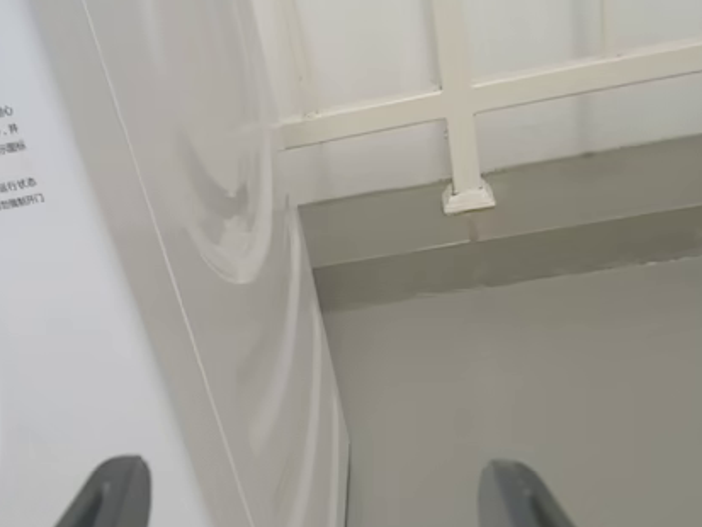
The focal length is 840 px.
Work out how far pixel (237, 398) is from the camera's viewpoint. 0.463 m
Work out how far pixel (682, 162) is from the camera's viewpoint. 1.298 m
Work out how far pixel (272, 476) is from the camera's viewpoint. 0.517 m
Work out how far pixel (662, 73) is from the camera's viewpoint. 1.230 m
